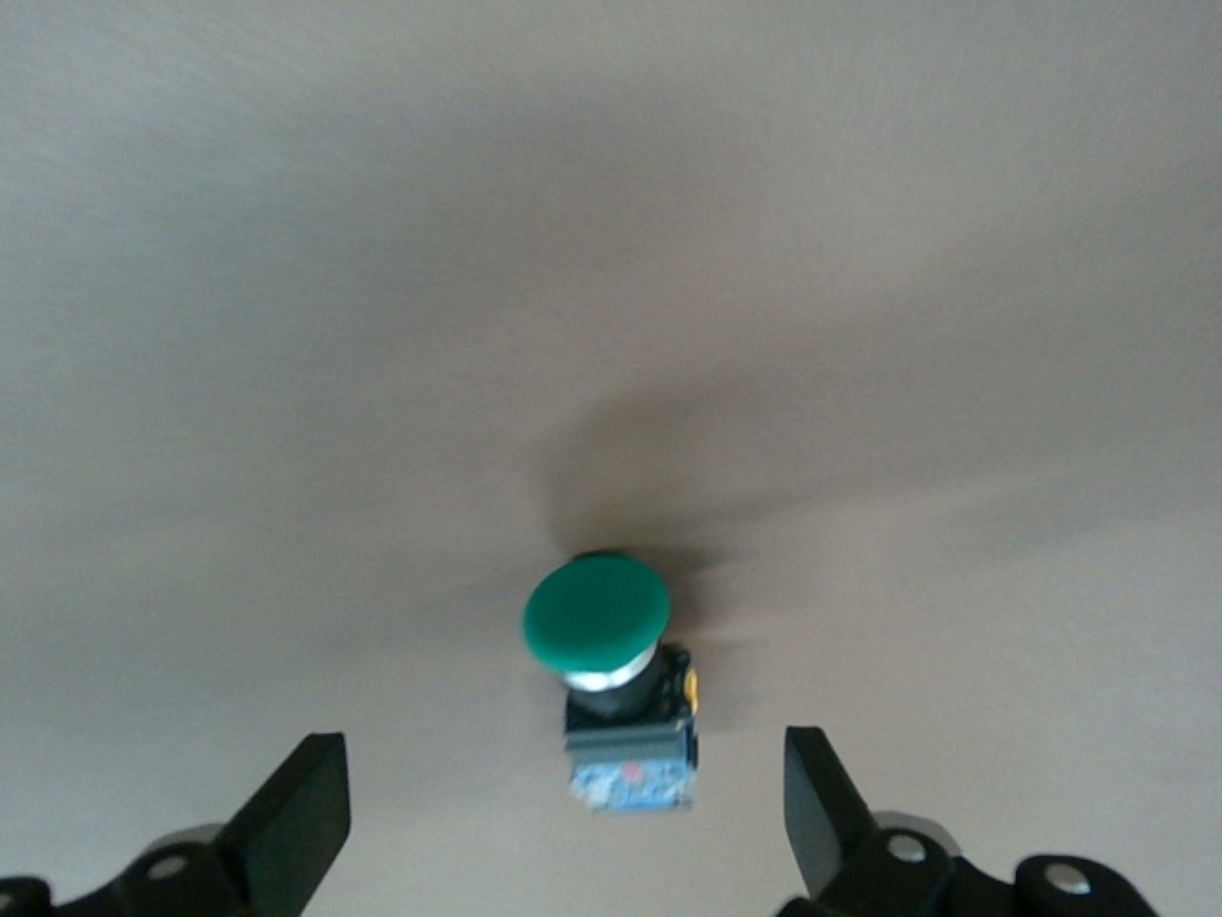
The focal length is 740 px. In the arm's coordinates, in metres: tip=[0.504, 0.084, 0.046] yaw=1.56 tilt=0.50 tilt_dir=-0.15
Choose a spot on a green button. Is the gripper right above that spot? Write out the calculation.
Green button: pixel (602, 652)
Where the gripper would land: (582, 662)
Gap right in the image ≈ 0.005 m
Gap up in the image ≈ 0.002 m
Image right, in the arm's axes = (cos(yaw), sin(yaw)) = (cos(1.56), sin(1.56)) = (0.011, 1.000)
Image up, in the arm's axes = (-sin(yaw), cos(yaw)) = (-1.000, 0.011)
Move = gap right · image right + gap up · image up = 0.005 · (0.011, 1.000) + 0.002 · (-1.000, 0.011) = (-0.002, 0.005) m
Target = tip + move = (0.504, 0.084) + (-0.002, 0.005) = (0.502, 0.089) m
Distance to move = √((-0.002)² + 0.005²) = 0.005 m
Lined up (within 0.02 m)? 0.005 < 0.02, so yes
